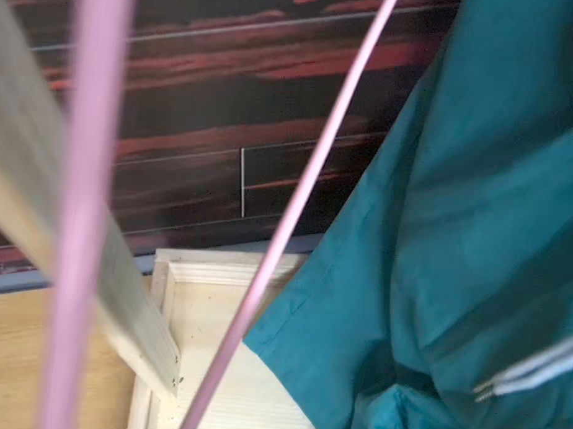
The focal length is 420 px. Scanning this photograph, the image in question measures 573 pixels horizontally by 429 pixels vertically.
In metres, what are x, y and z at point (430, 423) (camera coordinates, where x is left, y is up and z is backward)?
(-0.106, -0.148, -0.312)

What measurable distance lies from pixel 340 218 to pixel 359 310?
7.8 cm

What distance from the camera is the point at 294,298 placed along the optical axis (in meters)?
0.405

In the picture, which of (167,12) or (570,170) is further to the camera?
(167,12)

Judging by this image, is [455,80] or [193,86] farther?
[193,86]

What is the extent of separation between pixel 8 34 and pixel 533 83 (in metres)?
0.230

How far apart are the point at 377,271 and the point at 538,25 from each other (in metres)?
0.190

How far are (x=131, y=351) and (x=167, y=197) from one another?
193 mm

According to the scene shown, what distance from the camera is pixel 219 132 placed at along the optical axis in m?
0.362

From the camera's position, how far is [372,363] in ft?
1.215

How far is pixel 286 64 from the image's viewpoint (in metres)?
0.325

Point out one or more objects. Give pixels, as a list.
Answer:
- empty pink hanger (81, 220)

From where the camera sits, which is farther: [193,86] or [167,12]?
[193,86]

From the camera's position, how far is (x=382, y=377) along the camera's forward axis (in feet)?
1.176

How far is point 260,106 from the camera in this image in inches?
13.76

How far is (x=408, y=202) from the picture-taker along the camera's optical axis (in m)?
0.314

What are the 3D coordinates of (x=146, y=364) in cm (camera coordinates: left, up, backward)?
(10.2, -10.3, -28.3)

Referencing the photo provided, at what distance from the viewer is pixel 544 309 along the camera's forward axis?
22.4 centimetres
